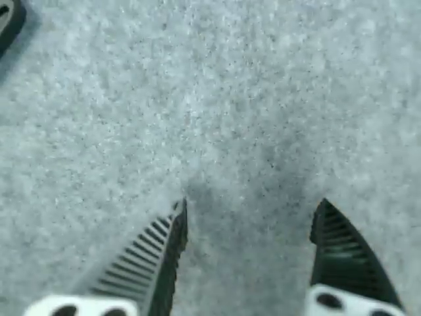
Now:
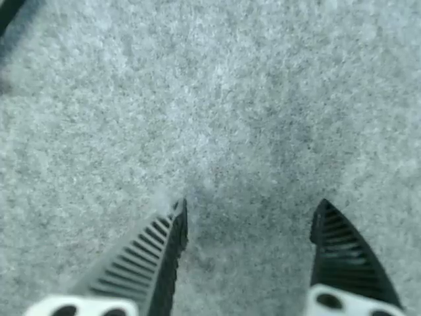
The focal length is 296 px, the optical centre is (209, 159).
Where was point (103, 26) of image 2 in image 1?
[82, 63]
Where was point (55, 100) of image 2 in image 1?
[38, 128]
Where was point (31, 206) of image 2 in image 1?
[15, 226]
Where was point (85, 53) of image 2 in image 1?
[66, 87]
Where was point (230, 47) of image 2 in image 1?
[197, 80]
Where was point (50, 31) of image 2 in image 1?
[34, 68]
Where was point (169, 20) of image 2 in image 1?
[141, 57]
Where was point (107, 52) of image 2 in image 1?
[86, 85]
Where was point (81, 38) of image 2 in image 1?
[63, 74]
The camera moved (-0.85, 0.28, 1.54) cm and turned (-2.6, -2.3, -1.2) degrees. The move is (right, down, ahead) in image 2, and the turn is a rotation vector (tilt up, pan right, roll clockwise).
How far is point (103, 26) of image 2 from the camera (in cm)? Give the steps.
Match in image 1: (82, 63)
Lens distortion: small
With the camera's turn undone = (82, 63) rotated by (2.6, 2.3, 1.2) degrees = (96, 47)
Parallax in y = 47 − 26 = 21 px
Pixels from centre = 47 − 159 = -112 px
Depth = (focal length × move down − pixels from centre × move ahead) / parallax = (296 × 0.28 − (-112) × 1.54) / 21 = (82.88 − (-172.48)) / 21 = 255.36 / 21 = 12.2 cm
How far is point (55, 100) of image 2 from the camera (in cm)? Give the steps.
Match in image 1: (38, 128)
Lens distortion: small
With the camera's turn undone = (38, 128) rotated by (2.6, 2.3, 1.2) degrees = (53, 112)
Parallax in y = 112 − 100 = 12 px
Pixels from centre = 112 − 159 = -47 px
Depth = (focal length × move down − pixels from centre × move ahead) / parallax = (296 × 0.28 − (-47) × 1.54) / 12 = (82.88 − (-72.38)) / 12 = 155.26 / 12 = 12.9 cm
